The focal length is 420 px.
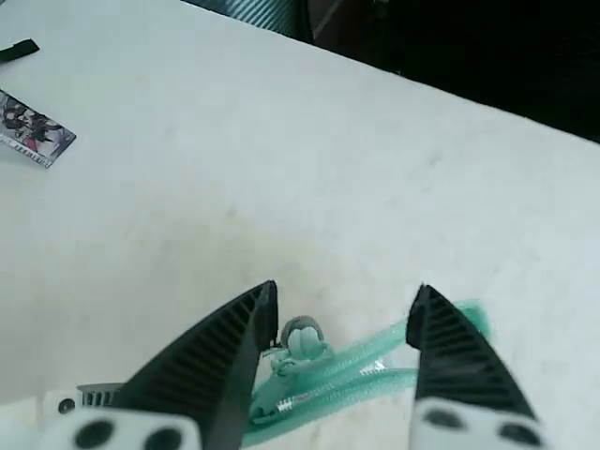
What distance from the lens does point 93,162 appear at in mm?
443

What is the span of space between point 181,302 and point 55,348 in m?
0.109

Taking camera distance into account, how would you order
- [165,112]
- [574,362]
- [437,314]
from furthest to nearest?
[165,112] > [574,362] > [437,314]

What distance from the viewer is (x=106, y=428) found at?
0.234ft

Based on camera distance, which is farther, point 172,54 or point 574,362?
point 172,54

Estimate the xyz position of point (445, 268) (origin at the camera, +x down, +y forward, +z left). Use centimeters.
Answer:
(3.8, 37.1, -12.0)

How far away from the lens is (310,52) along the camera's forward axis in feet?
1.628

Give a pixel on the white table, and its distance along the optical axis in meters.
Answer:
[187,168], 0.439 meters

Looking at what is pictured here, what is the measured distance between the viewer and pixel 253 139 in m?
0.450

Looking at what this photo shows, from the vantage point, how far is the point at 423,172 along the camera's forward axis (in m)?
0.420

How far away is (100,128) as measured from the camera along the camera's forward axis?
46.1 cm

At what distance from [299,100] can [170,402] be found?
1.382 ft

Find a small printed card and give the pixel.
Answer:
(27,137)

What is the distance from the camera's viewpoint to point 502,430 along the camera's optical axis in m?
0.073

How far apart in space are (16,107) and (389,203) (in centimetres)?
39.4

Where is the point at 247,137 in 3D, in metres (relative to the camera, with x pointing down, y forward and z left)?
(-0.094, 0.451, 0.066)

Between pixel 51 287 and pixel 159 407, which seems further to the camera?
pixel 51 287

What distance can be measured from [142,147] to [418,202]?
0.293 m

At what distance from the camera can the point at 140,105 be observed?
0.476 meters
